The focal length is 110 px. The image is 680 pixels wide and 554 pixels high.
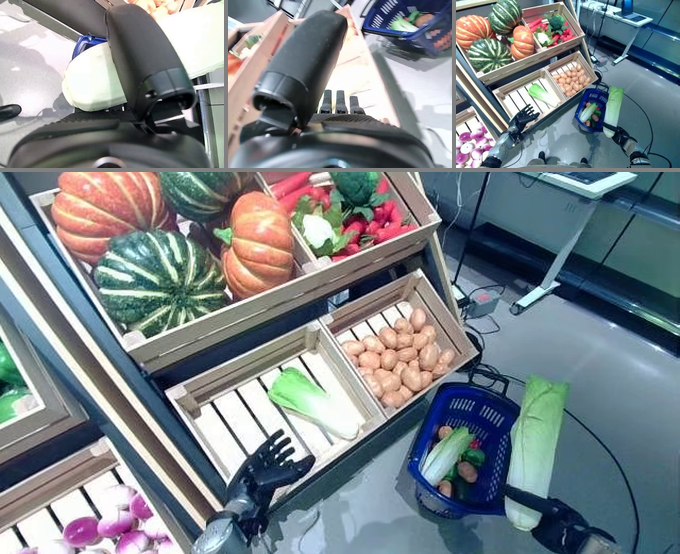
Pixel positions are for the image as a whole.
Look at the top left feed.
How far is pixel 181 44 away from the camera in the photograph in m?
0.09

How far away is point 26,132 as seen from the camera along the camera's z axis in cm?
55.3

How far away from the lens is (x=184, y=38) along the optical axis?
3.66 inches

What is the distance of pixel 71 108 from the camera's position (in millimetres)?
683

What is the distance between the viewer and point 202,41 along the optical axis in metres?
0.09

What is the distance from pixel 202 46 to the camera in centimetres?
9.2
